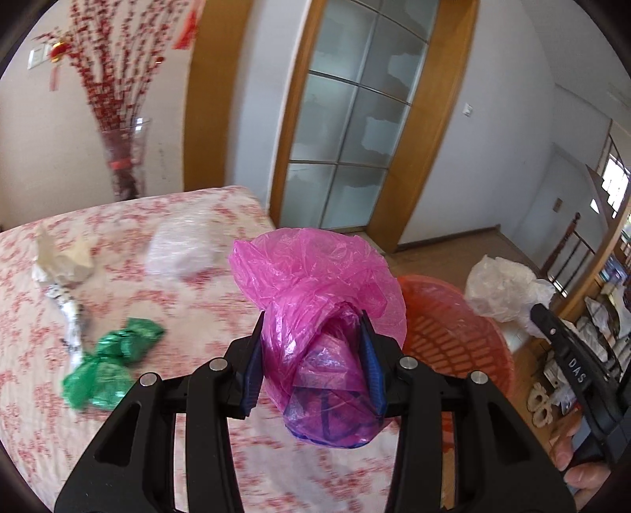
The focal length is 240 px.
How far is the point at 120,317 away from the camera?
20.0cm

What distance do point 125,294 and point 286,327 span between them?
0.249 m

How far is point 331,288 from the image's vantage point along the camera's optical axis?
4.33 inches

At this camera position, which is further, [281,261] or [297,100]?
[297,100]

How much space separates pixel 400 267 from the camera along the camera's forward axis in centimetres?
169.0

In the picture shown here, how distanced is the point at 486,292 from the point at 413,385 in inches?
5.94

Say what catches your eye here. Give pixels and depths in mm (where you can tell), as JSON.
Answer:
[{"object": "cream paper wad", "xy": [62, 256]}, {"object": "green wrapper", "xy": [114, 363]}, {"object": "printed wrapper", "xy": [68, 316]}, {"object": "floral bedspread", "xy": [157, 221]}, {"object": "clear plastic bag", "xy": [182, 252]}, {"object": "orange basket", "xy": [453, 334], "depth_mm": 398}]

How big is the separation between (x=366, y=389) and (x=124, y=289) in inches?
11.45

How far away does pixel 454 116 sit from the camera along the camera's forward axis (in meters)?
1.169

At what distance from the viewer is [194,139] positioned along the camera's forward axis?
0.686 meters

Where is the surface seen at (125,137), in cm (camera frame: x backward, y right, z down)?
(-35.3, -40.5, -25.4)

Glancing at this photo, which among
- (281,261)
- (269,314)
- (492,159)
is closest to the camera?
(269,314)

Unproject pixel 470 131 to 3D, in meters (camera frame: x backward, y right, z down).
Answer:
(-1.332, 1.137, -0.908)

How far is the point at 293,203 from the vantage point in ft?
4.832

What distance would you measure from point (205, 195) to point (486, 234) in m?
3.544

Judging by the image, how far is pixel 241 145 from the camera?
2.639 ft

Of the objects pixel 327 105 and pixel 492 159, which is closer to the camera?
pixel 327 105

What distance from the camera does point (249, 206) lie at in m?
0.431
